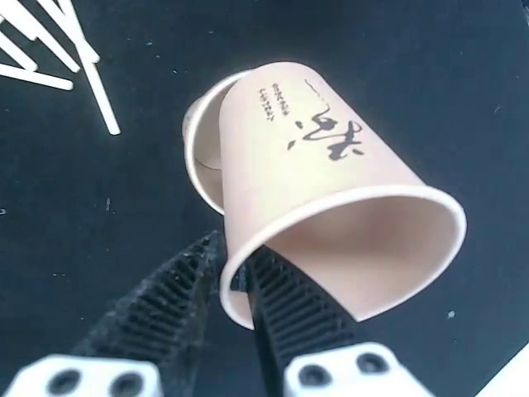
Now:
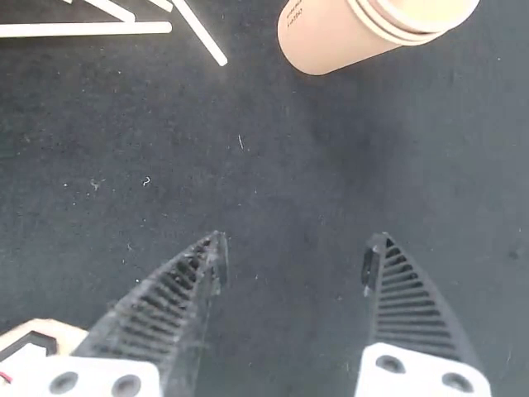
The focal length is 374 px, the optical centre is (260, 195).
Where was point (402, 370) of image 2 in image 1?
on the gripper
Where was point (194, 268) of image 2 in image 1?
on the gripper
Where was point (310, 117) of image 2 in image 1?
[187, 200]
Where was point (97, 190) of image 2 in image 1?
out of view
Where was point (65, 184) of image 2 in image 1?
out of view
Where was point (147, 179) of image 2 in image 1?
[4, 212]
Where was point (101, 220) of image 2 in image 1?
out of view
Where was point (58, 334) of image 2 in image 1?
out of view
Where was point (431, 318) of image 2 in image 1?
on the gripper
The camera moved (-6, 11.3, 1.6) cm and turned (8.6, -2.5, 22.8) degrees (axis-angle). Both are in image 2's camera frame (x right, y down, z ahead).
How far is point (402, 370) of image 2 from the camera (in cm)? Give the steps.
Match in image 1: it moves with the camera, so can't triangulate
Depth ~ 7.5 cm
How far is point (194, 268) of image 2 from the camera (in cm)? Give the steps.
Match in image 1: it moves with the camera, so can't triangulate
Depth ~ 11.6 cm
